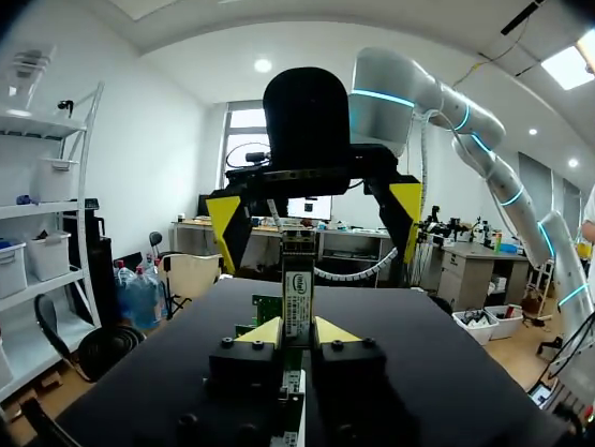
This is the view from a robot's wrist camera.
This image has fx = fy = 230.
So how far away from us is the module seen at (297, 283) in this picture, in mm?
Around 100 millimeters.
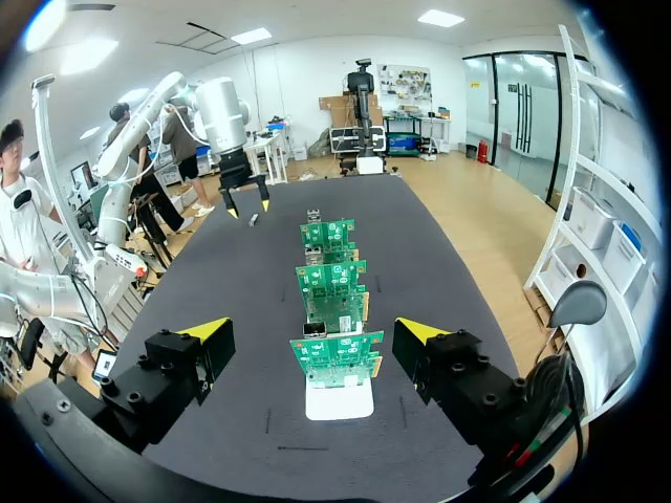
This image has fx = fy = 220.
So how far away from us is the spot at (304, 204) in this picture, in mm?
Around 645 millimeters.
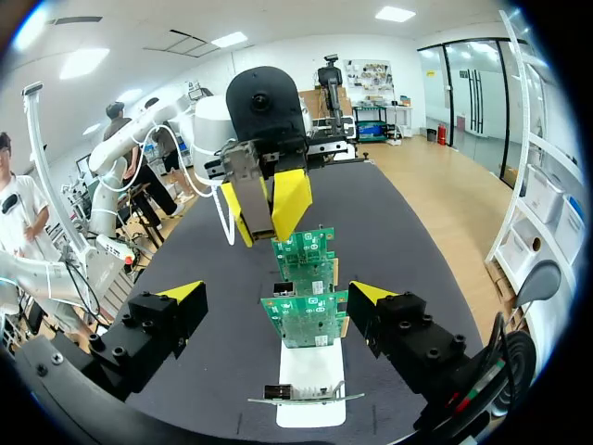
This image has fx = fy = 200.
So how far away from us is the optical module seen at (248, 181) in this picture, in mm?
Around 87 millimeters.
